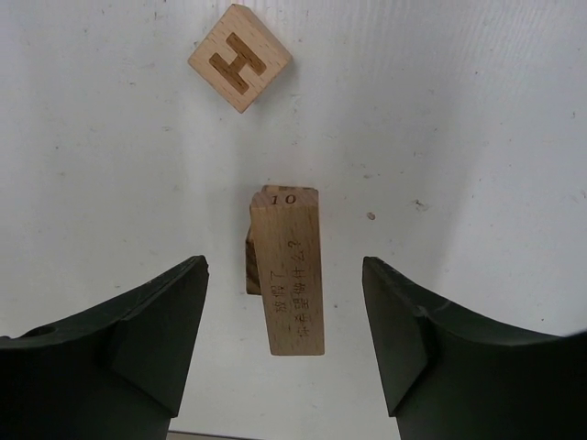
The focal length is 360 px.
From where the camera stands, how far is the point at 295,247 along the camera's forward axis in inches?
5.18

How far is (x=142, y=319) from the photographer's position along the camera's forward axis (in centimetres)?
8.9

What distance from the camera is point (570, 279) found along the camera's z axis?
22.0cm

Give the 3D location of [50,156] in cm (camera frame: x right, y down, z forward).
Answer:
(-13.6, -3.8, 19.6)

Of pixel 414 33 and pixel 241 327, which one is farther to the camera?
pixel 241 327

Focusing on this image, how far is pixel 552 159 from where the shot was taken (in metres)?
0.184

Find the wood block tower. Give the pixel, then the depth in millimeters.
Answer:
(288,302), 145 millimeters

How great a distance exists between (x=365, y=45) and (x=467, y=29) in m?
0.045

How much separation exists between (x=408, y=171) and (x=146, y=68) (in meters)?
0.142

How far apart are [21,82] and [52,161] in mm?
41

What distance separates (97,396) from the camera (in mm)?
69

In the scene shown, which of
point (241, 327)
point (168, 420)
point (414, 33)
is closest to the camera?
point (168, 420)

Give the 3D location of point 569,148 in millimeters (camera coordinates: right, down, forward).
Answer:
(139, -39, 181)

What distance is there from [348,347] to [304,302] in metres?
0.132

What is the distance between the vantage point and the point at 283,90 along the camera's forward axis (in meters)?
0.174

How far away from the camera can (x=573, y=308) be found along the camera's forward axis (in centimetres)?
23.1

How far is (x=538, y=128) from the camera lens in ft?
0.580

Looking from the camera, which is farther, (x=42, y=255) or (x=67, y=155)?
(x=42, y=255)

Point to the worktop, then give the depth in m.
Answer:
[477, 137], 0.181 m
